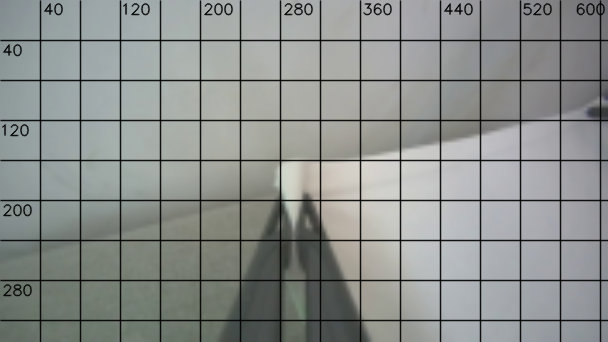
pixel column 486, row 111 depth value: 0.387 m
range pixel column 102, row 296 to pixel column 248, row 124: 0.188 m
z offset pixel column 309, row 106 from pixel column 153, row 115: 0.047 m
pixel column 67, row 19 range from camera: 0.145 m
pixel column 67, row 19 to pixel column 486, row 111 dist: 0.528 m
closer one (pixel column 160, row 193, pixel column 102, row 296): pixel column 102, row 296
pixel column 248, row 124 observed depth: 0.258 m
